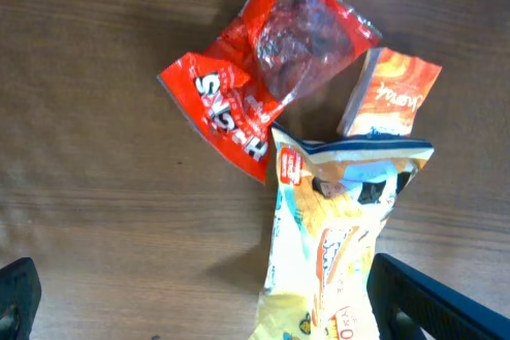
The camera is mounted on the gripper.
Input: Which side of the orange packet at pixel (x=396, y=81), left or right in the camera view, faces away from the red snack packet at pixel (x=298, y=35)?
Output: Right.
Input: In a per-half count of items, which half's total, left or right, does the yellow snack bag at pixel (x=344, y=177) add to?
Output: Right.
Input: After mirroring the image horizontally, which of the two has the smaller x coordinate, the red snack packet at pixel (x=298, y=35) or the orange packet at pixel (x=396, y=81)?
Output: The orange packet.
